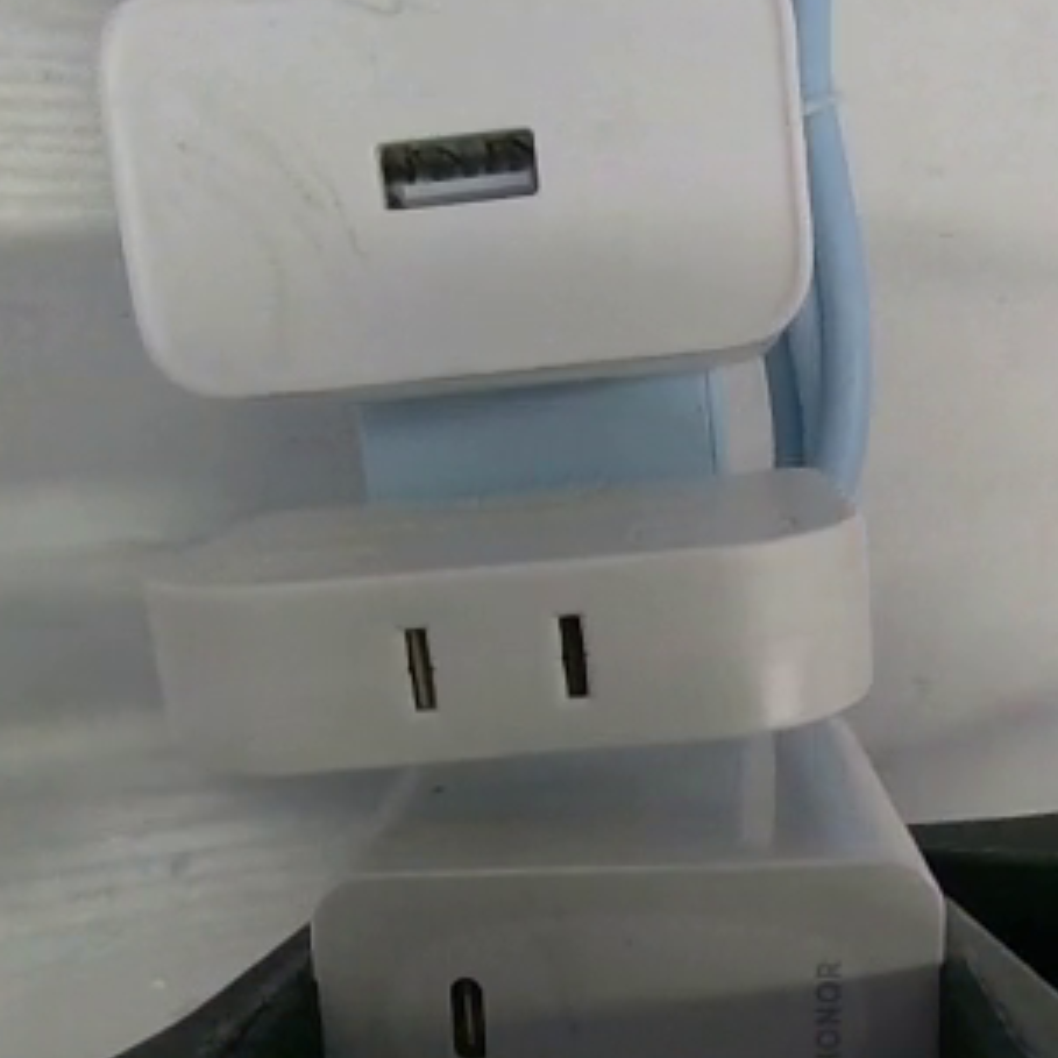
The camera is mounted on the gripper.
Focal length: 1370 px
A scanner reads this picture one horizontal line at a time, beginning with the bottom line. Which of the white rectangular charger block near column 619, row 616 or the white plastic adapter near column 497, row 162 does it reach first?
the white rectangular charger block
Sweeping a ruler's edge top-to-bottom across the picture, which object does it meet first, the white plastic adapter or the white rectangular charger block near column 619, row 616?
the white plastic adapter
